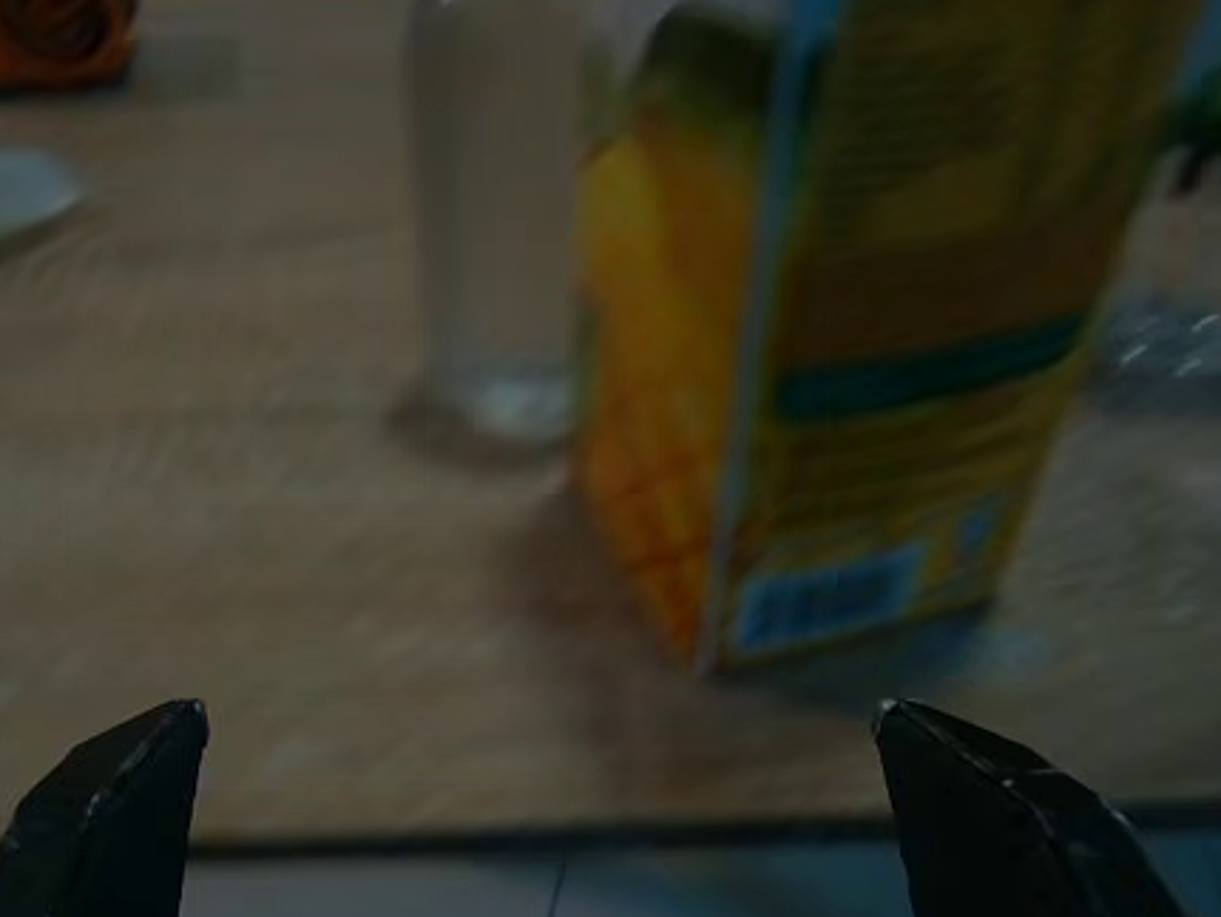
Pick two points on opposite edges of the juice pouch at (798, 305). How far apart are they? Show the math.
True span ≈ 8.4 cm
Edges: (583, 302), (1091, 311)
Apparent span = √((1091 - 583)² + (311 - 302)²) = 508 px
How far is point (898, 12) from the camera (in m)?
0.133
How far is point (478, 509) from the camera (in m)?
0.259
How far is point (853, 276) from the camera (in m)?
0.157
